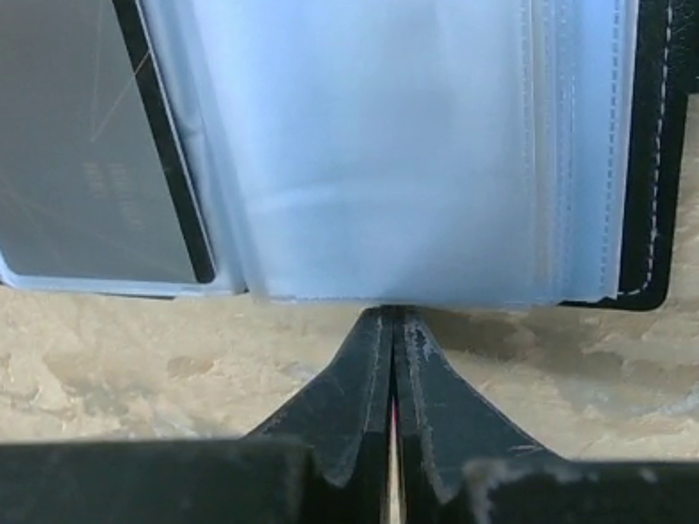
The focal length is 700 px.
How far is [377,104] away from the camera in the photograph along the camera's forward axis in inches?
4.51

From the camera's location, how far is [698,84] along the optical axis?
0.341 ft

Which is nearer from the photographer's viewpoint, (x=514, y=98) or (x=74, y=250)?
(x=514, y=98)

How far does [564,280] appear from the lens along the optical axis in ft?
0.407

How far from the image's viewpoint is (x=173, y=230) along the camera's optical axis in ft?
0.462

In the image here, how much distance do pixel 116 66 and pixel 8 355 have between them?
0.108 metres

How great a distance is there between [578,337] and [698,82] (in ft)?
0.187

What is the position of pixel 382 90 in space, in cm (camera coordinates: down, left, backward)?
(-2.8, -0.5, -11.3)

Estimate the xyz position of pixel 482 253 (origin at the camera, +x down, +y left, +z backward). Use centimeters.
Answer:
(-0.2, -2.4, -12.5)

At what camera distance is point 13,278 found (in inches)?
6.39

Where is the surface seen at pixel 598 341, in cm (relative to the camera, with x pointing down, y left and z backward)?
(1.6, -5.0, -13.9)

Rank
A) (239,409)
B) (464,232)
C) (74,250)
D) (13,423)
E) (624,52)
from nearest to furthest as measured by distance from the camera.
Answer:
(624,52), (464,232), (74,250), (239,409), (13,423)

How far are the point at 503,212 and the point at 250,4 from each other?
5.4 cm

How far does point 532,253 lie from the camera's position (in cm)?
12.3

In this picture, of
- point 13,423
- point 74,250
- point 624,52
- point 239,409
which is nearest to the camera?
point 624,52

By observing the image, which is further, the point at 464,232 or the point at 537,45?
the point at 464,232

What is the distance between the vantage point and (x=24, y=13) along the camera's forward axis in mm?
124

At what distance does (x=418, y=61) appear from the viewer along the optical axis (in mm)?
109

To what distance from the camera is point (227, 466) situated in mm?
34

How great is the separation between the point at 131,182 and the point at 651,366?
10.9cm

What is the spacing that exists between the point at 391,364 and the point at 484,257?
0.028 metres

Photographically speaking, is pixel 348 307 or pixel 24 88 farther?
pixel 348 307

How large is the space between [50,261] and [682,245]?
0.127 metres
